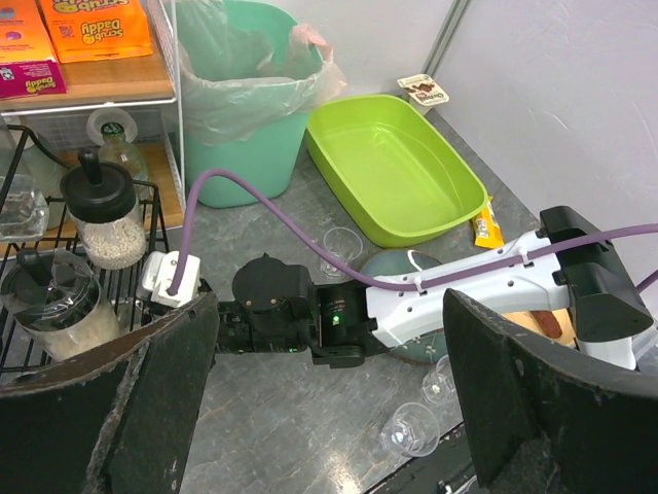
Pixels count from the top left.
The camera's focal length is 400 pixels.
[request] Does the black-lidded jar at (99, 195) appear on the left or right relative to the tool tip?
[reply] left
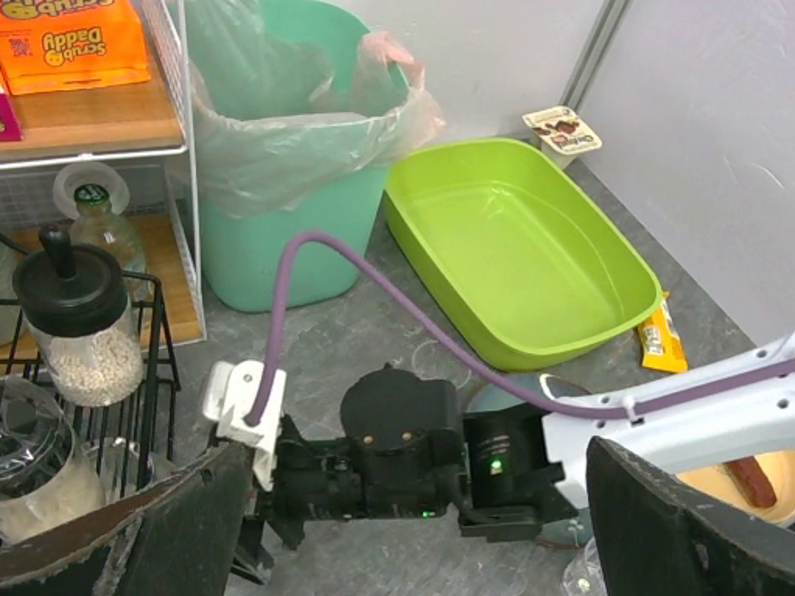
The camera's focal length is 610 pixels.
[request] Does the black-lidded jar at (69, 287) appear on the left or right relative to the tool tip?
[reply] left
